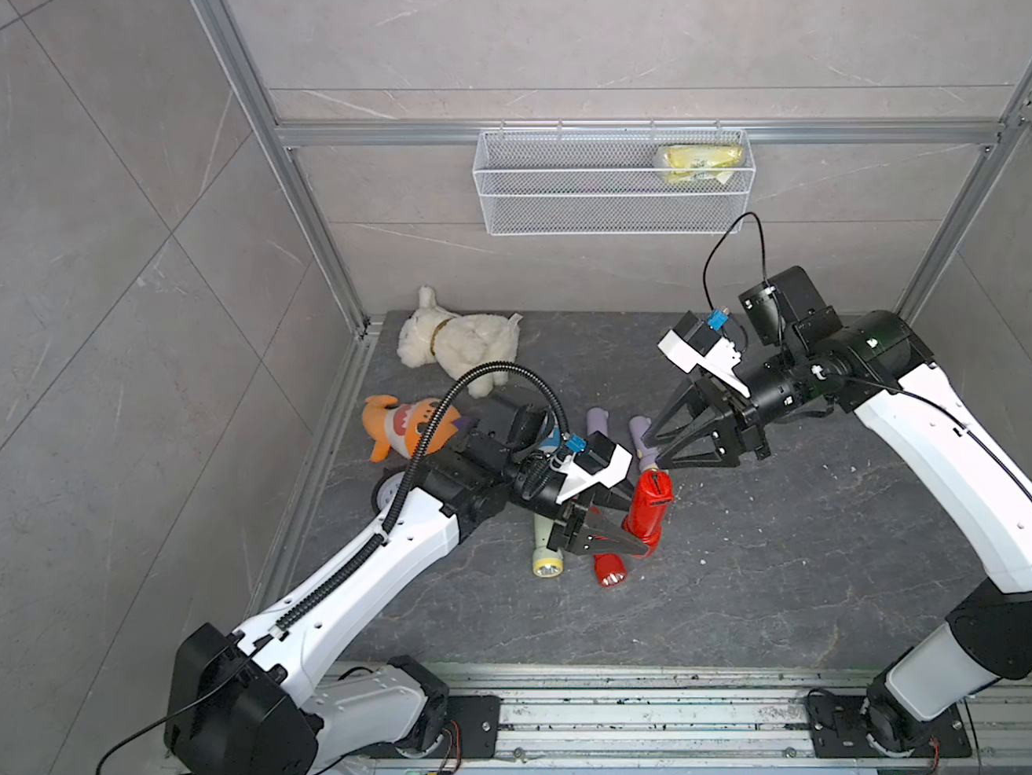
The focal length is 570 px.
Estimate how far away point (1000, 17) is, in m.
0.822
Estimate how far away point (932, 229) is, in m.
1.104
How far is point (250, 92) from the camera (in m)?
0.869
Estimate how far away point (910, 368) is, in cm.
47.6
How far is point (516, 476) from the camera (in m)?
0.610
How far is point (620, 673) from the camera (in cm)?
81.5
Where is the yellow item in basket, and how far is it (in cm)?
(687, 162), 86.4 cm
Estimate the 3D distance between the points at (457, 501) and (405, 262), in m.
0.757
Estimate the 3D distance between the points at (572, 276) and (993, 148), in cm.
76.7
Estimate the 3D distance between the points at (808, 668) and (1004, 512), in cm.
48.5
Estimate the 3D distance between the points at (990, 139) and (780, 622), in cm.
84.6
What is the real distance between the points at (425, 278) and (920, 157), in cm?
95.8
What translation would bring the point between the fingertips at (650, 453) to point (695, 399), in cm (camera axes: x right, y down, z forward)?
4.6, -5.3, 1.2
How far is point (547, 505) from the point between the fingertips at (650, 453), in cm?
12.9
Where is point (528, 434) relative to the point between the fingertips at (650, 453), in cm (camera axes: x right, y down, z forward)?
-12.6, -1.5, 3.6
